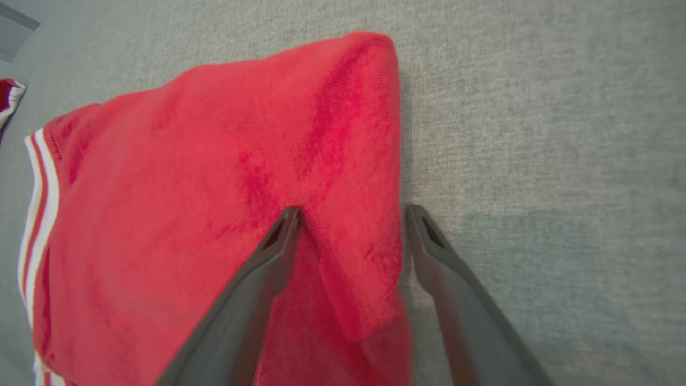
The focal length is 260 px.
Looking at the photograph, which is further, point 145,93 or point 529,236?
point 145,93

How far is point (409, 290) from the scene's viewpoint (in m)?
0.095

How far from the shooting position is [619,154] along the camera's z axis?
77 mm

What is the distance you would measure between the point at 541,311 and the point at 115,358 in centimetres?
19.2

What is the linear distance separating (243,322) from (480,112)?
99mm

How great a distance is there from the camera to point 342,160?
0.313 ft

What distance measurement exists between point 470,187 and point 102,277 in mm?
176

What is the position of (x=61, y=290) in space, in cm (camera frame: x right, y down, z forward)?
(-16.9, 6.0, 15.0)

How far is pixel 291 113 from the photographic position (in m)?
0.099

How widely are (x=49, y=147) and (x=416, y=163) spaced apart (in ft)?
0.743

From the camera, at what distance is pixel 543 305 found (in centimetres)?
8.0

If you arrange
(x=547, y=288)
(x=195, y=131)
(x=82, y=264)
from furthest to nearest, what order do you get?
1. (x=82, y=264)
2. (x=195, y=131)
3. (x=547, y=288)

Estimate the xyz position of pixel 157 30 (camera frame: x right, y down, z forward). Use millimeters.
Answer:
(-126, -110, 175)

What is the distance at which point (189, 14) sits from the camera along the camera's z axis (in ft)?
0.538

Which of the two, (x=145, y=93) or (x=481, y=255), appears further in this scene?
(x=145, y=93)

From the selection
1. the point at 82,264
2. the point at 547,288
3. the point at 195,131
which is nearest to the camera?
the point at 547,288

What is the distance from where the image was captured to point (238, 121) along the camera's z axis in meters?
0.108

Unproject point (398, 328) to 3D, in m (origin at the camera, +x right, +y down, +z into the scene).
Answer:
(0.019, 0.047, 0.090)

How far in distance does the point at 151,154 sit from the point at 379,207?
0.352 feet

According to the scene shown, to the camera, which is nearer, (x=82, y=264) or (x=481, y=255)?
(x=481, y=255)

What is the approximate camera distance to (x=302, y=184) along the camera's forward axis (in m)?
0.103

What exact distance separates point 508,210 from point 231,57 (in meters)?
0.150

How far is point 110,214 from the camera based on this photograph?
0.411 ft
